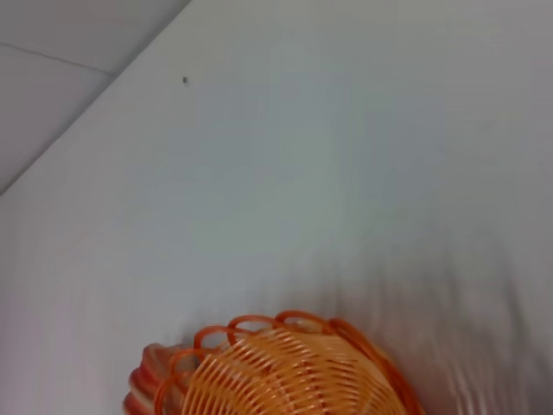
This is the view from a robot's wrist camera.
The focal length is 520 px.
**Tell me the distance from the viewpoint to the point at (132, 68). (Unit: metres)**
0.47

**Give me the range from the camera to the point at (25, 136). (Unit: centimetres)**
58

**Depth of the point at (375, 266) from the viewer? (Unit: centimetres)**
25

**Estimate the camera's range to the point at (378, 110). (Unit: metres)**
0.25

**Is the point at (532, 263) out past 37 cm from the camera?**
No.

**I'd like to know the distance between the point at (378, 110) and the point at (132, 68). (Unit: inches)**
11

